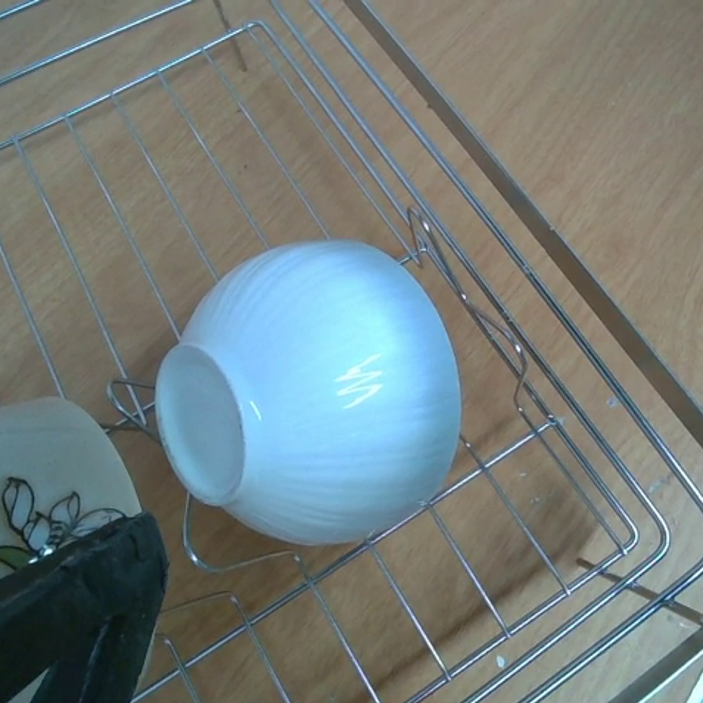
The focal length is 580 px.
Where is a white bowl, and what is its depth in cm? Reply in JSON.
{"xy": [310, 401], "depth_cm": 17.4}
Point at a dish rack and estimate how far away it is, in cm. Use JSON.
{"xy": [232, 128], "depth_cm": 35.6}
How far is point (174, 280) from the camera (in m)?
0.32
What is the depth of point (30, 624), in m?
0.07
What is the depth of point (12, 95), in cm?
36.7
